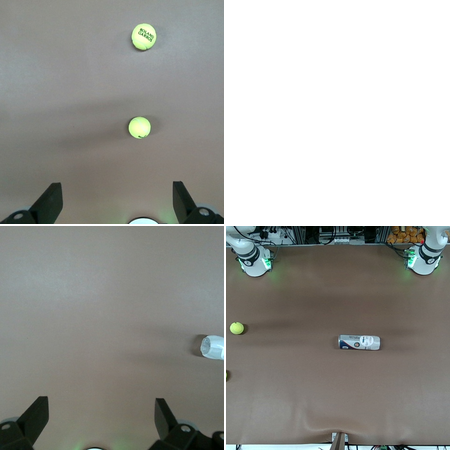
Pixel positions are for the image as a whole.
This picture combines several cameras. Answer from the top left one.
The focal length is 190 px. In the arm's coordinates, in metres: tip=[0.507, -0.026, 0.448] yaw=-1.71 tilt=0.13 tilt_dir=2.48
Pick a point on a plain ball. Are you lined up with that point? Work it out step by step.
Plain ball: at (139, 127)
Going straight down, the gripper lands at: (134, 102)
Gap right in the picture ~ 0.016 m
Gap up in the picture ~ -0.066 m
Picture right, in the arm's axes = (cos(yaw), sin(yaw)) = (cos(-1.71), sin(-1.71)) = (-0.139, -0.990)
Picture up, in the arm's axes = (-sin(yaw), cos(yaw)) = (0.990, -0.139)
Move = gap right * picture right + gap up * picture up = 0.016 * (-0.139, -0.990) + (-0.066) * (0.990, -0.139) = (-0.068, -0.007) m
Goal = tip + move = (0.507, -0.026) + (-0.068, -0.007) = (0.439, -0.033) m
Distance to move = sqrt((-0.068)**2 + (-0.007)**2) = 0.068 m
Lined up (within 0.02 m)? 0.068 >= 0.02, so no
